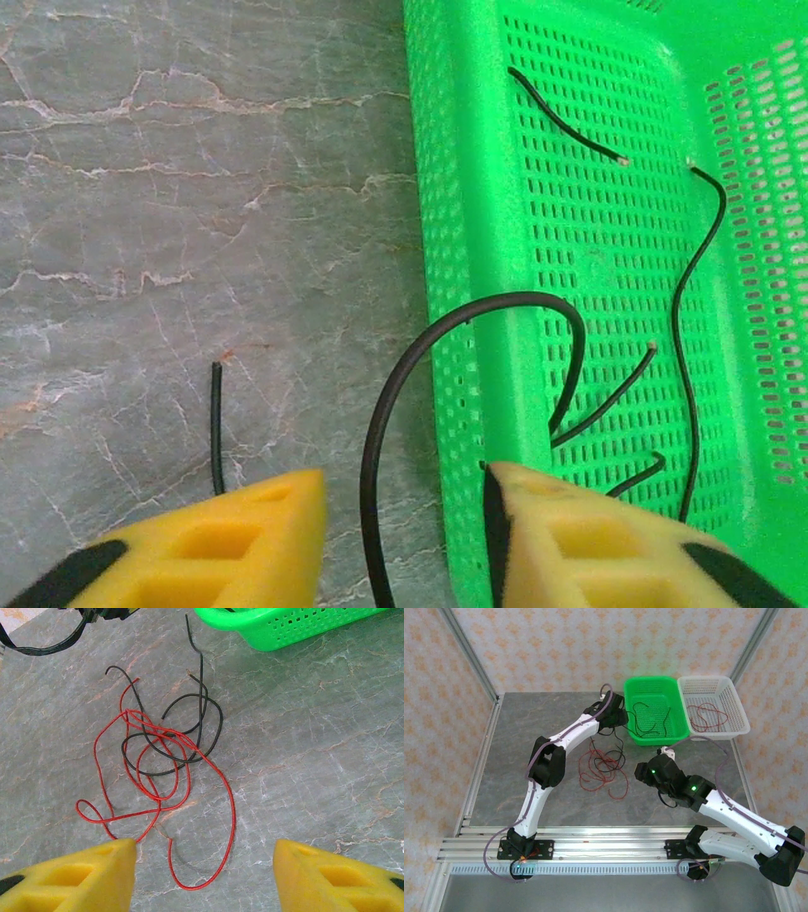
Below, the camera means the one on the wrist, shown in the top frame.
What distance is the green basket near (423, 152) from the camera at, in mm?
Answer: 197 mm
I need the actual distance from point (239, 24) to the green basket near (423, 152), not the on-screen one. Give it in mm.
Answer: 92 mm
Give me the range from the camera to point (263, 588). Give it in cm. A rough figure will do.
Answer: 6 cm
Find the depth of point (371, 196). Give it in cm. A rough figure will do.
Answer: 21 cm
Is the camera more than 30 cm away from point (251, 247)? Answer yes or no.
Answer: no
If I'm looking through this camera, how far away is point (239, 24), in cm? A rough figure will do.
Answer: 20 cm
